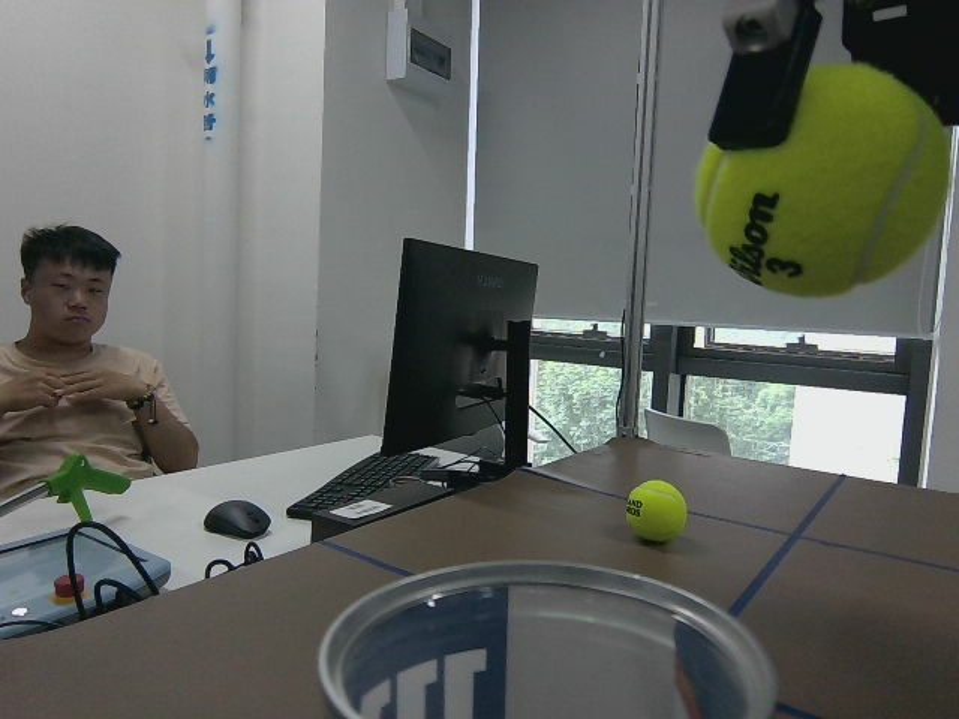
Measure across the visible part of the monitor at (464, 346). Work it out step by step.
Real size ≈ 31.4 cm
Endpoints: (455, 438), (475, 251)
Size in pixels = √((475 - 455)² + (438 - 251)²) = 188 px
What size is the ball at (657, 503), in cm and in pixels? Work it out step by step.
Real size ≈ 6.8 cm
Endpoints: (657, 480), (657, 541)
Size in pixels = 541 - 480 = 61 px
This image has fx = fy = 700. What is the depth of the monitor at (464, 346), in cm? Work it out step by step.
Distance = focal length · real size / size in pixels = 700 · 31.4 / 188 = 116.9 cm
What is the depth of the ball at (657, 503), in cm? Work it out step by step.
Distance = focal length · real size / size in pixels = 700 · 6.8 / 61 = 78.0 cm
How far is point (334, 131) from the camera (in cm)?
234.1
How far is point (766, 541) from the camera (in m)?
0.810
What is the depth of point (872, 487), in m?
1.067
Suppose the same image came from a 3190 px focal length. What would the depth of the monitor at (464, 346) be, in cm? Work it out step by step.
Distance = focal length · real size / size in pixels = 3190 · 31.4 / 188 = 532.8 cm
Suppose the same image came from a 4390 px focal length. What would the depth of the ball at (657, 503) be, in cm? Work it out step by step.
Distance = focal length · real size / size in pixels = 4390 · 6.8 / 61 = 489.4 cm
